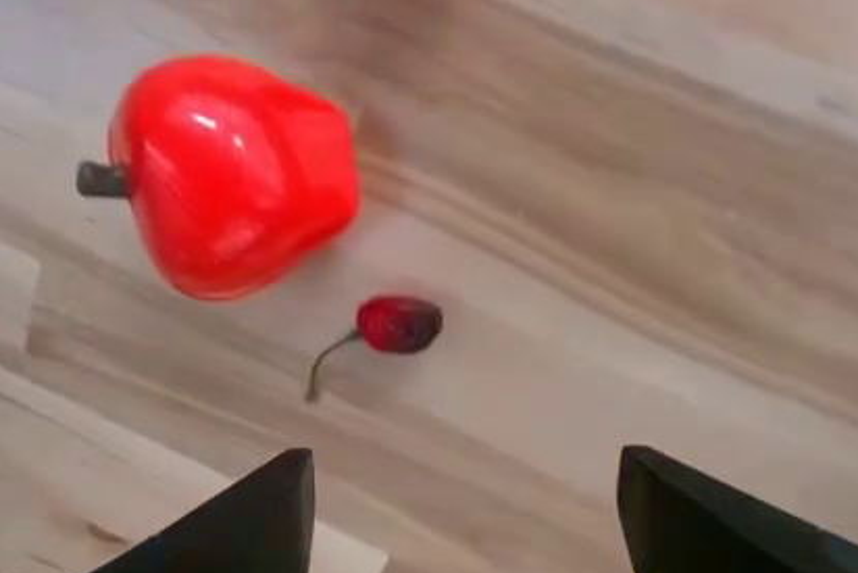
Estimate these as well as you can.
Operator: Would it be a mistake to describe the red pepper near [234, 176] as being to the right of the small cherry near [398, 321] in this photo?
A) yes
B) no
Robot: A
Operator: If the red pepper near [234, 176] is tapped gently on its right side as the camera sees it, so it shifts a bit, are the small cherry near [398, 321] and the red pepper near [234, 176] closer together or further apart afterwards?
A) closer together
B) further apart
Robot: B
